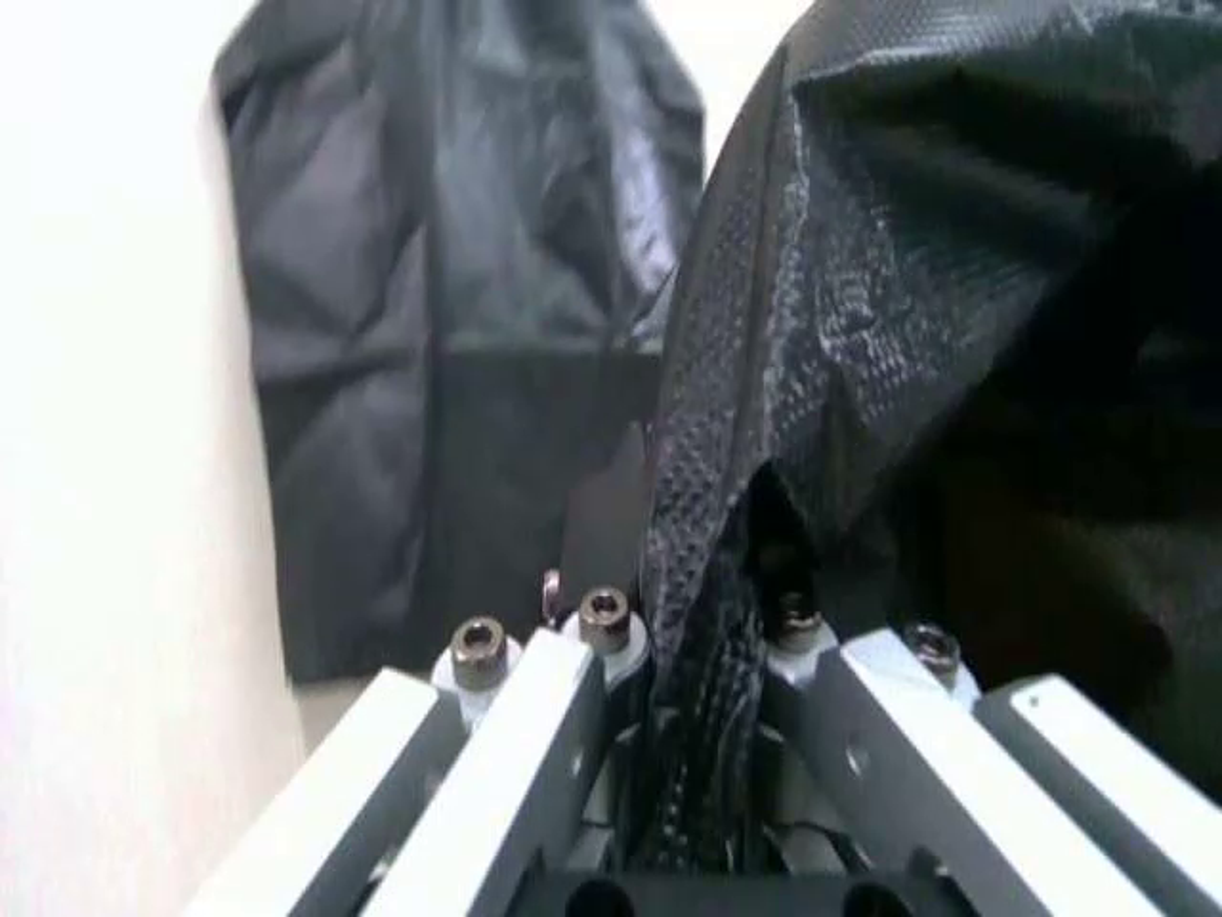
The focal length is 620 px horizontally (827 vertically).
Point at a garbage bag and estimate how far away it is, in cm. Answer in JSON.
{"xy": [468, 176], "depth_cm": 31.1}
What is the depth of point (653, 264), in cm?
37.8
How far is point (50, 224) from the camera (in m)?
0.262
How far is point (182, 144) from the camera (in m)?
0.280
